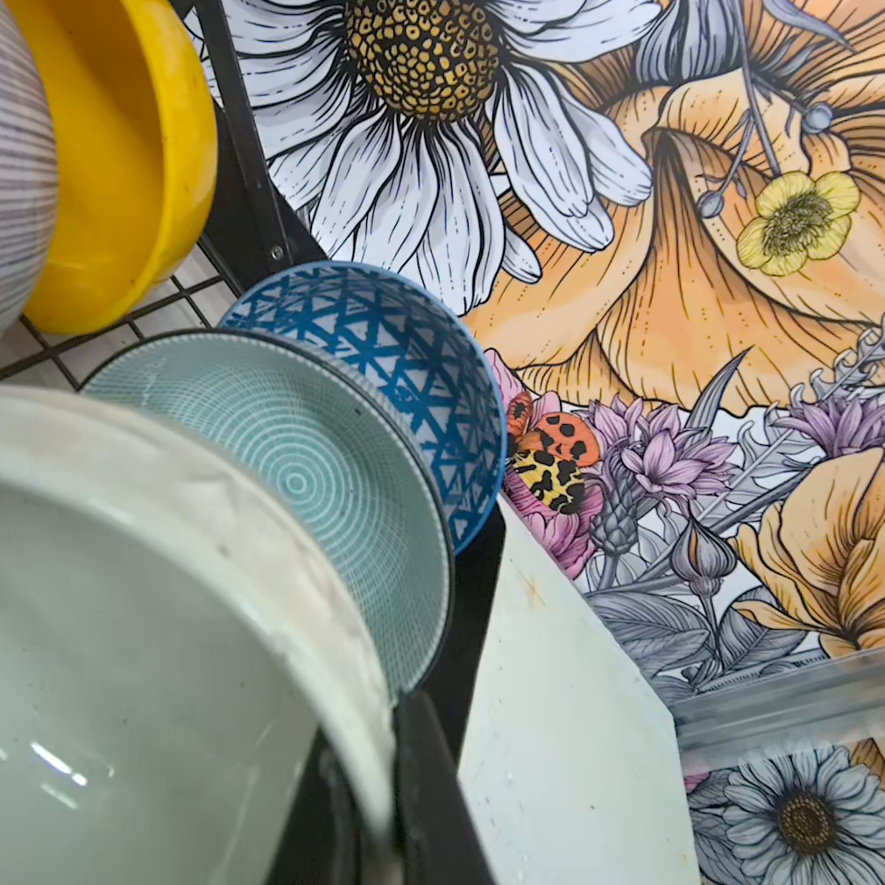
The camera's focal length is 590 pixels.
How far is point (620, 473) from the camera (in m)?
0.463
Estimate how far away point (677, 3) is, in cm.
32.8
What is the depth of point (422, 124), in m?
0.389
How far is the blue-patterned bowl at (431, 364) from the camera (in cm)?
19.8
